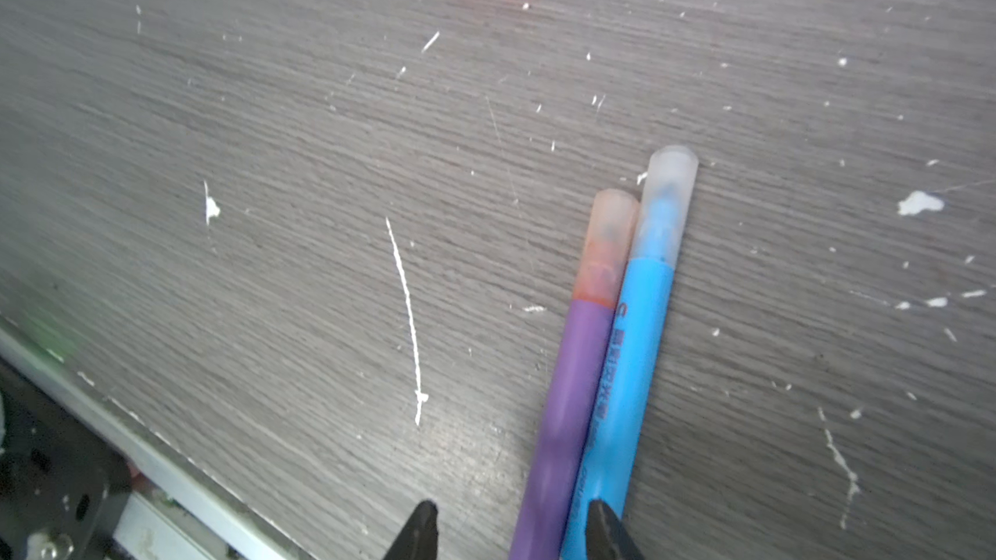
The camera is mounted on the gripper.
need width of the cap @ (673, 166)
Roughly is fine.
about 14 millimetres

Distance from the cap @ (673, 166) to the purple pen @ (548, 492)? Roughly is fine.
about 102 millimetres

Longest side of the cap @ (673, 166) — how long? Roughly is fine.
about 36 millimetres

